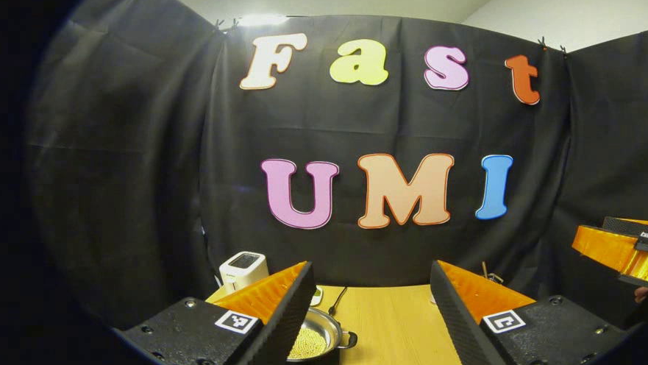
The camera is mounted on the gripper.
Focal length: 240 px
Question: How much is the distance from the point at 527,285 to the point at 278,229 (millimetres)? No need to be exact. Leave out the unit.
Answer: 1204

Question: which one is more distant the point at 278,229 or the point at 393,85
Answer: point at 278,229

Question: Camera-to-point at 373,137 range (millimetres)? No need to be exact. Leave out the unit.
Answer: 797

Question: Need depth of the point at 373,62 from the camera. (in millimetres) No need to be exact. Leave out the unit.
Answer: 777

Question: How far away from the viewer does the point at 527,285 sit (millimetres)? No need to be exact. Leave out the unit.
Answer: 714

Question: Estimate the true distance between the point at 393,85 and the point at 468,62. (in millimetres) No need to be exact. Leave out the unit.
Answer: 354

